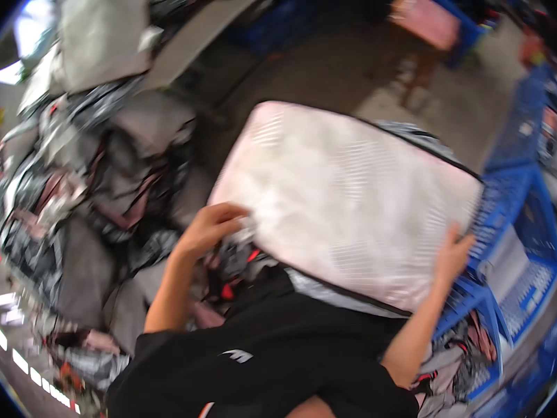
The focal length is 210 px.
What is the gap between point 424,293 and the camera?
0.362 meters

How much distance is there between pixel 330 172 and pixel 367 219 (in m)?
0.116

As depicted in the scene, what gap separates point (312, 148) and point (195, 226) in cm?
27.6

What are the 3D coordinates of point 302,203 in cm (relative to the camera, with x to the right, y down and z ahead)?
(4.6, -1.0, 40.2)

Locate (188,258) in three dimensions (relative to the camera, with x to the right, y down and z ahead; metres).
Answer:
(-0.167, 0.091, 0.364)

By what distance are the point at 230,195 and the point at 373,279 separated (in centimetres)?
35.0

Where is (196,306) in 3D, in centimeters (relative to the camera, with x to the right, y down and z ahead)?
(-40.3, 47.5, 91.3)

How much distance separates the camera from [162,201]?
2.855 feet

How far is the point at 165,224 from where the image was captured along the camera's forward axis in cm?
83.7

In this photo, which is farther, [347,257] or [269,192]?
[269,192]

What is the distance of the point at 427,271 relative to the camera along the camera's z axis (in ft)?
1.175

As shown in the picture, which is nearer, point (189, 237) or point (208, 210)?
point (189, 237)

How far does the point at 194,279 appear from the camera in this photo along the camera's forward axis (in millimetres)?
961

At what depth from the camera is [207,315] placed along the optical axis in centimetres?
88.2

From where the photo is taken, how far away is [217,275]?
102.4 centimetres

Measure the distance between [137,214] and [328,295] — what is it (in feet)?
2.537

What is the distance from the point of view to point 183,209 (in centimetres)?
90.2

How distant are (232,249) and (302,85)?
968 millimetres

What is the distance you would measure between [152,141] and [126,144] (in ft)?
0.519

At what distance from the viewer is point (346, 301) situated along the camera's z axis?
0.386m
